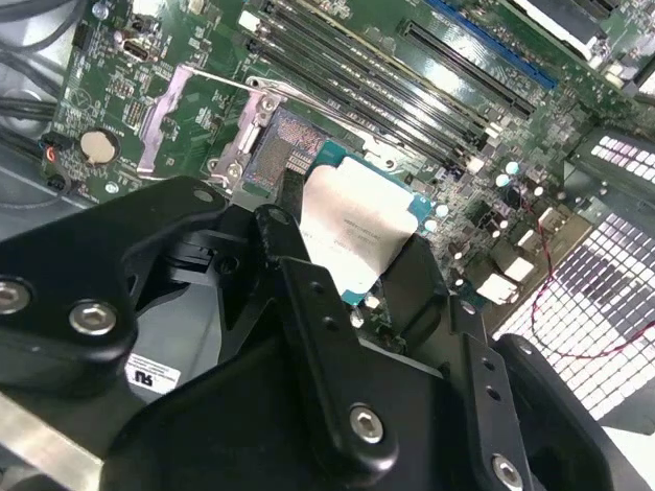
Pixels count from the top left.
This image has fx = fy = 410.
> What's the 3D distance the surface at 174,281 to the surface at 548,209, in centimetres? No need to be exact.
~24cm
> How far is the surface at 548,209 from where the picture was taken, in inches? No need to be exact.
~10in
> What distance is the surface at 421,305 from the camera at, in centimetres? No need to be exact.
~13cm
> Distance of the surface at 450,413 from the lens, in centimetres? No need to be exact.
~8cm
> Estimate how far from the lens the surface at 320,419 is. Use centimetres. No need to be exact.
~6cm
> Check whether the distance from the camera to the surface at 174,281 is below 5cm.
no
